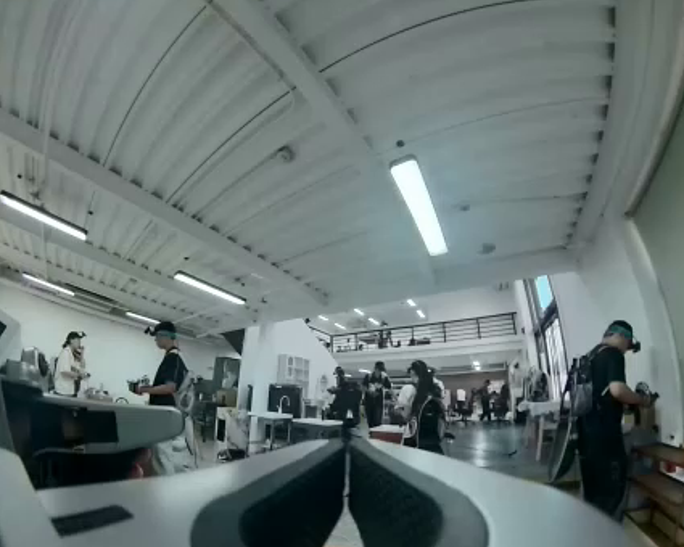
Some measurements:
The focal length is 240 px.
> hey which is further back, the spot at pixel (473, 267) or the spot at pixel (148, 195)
The spot at pixel (473, 267).
> Which has the larger distance to the camera, the spot at pixel (528, 222) or the spot at pixel (337, 153)?
The spot at pixel (528, 222).
> Depth reading at the spot at pixel (364, 197)? (Unit: metres)
2.23 meters.
> Has the spot at pixel (483, 142) got more than 0.9 meters of space between it and the camera? Reply YES or NO.
YES.
> how far away is the spot at pixel (461, 143) from the camera in this shot
(Unit: metres)
1.66 meters.
